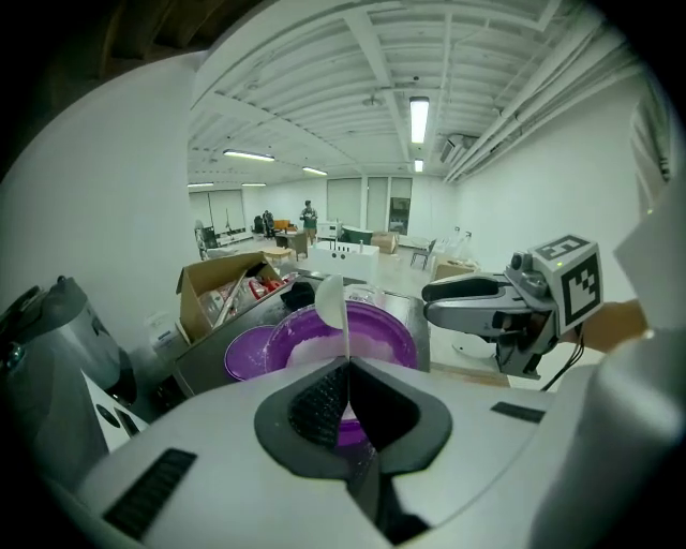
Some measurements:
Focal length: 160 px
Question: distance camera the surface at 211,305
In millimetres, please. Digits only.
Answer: 700

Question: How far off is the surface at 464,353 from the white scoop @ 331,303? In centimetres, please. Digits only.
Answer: 209.7

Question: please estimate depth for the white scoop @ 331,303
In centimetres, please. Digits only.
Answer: 12.4

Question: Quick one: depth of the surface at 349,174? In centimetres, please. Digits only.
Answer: 471.9

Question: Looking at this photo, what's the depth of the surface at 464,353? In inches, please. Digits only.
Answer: 58.3

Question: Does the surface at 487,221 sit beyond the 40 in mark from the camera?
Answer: yes

